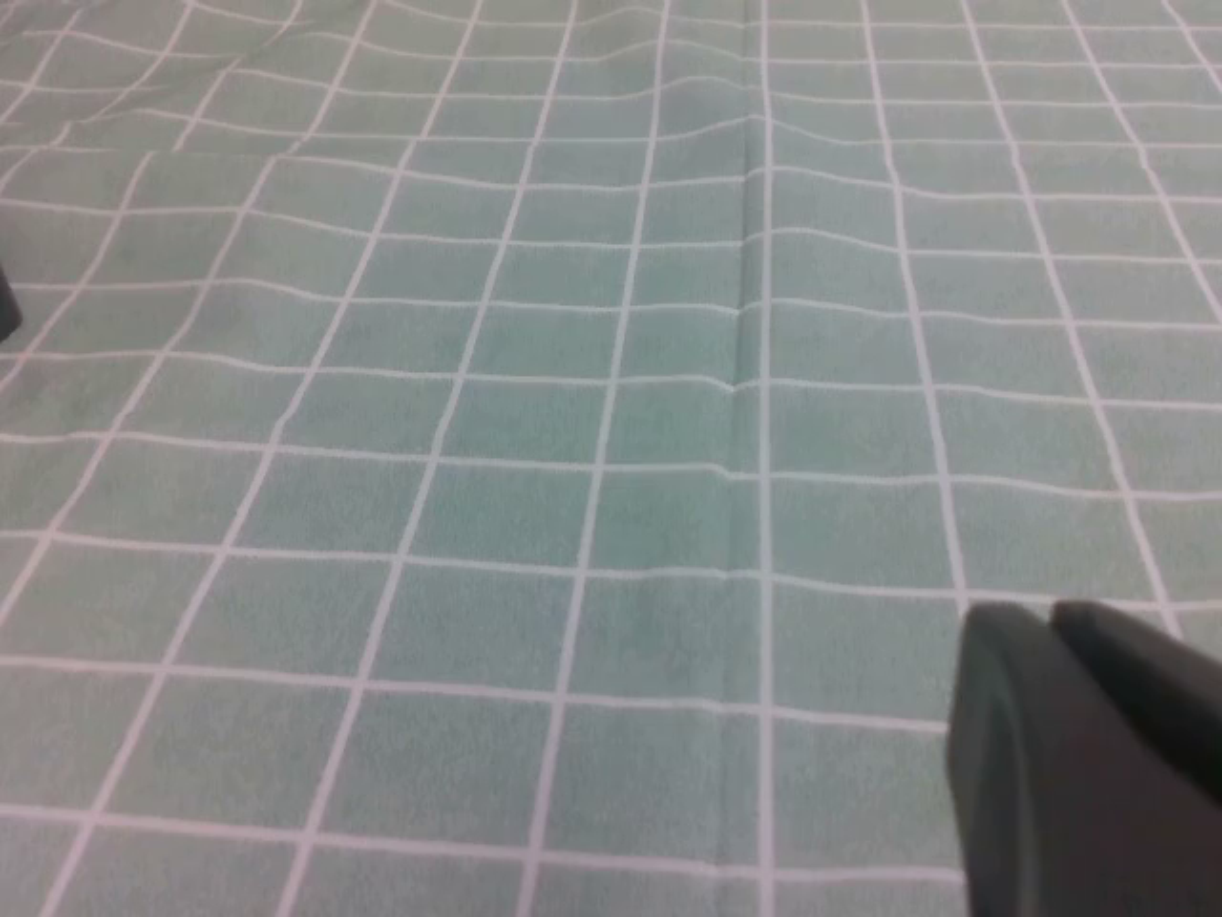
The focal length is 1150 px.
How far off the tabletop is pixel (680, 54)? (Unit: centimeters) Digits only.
0.0

